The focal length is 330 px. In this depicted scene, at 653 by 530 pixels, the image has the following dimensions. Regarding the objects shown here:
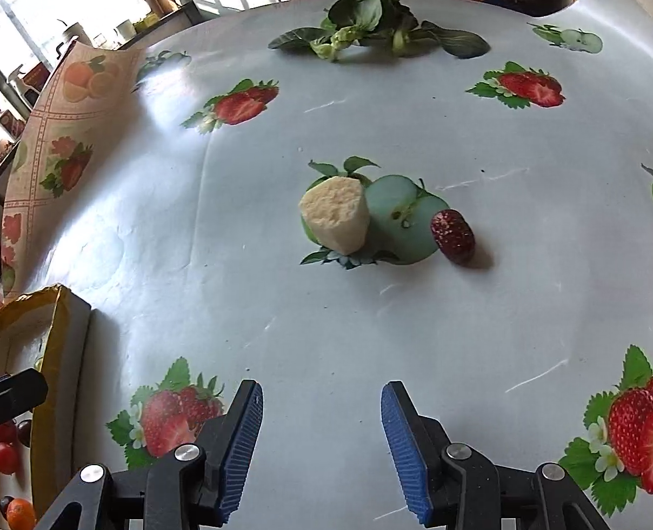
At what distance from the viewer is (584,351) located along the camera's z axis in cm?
12.0

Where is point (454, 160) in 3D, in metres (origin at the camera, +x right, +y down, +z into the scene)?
(0.083, -0.070, 0.199)

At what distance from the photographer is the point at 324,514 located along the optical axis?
0.116m

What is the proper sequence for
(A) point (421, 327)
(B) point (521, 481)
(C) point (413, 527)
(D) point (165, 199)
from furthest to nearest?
(D) point (165, 199), (A) point (421, 327), (C) point (413, 527), (B) point (521, 481)

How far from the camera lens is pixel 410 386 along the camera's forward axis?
141 mm

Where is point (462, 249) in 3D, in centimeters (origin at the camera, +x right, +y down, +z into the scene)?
(6.9, -0.9, 15.9)

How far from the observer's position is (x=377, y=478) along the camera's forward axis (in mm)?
120

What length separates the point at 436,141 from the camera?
209mm

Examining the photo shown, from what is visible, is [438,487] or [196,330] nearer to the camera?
[438,487]

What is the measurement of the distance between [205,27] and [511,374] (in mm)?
495

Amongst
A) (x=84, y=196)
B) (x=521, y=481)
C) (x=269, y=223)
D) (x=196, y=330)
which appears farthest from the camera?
(x=84, y=196)

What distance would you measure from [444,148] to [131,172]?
11.03 inches

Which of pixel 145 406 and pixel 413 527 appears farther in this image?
pixel 145 406

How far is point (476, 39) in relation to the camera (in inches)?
10.08

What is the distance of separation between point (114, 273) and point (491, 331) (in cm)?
27.5

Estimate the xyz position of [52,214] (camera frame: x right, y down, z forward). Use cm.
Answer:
(-34.7, -7.8, 31.6)

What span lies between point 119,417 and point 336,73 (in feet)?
1.063

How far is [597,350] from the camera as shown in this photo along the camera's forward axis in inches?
4.60

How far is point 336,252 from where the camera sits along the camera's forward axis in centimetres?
19.1

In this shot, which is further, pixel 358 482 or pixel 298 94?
pixel 298 94

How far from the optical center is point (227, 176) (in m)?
0.237

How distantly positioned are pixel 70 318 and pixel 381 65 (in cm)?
34.0

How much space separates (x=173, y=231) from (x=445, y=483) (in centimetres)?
23.7
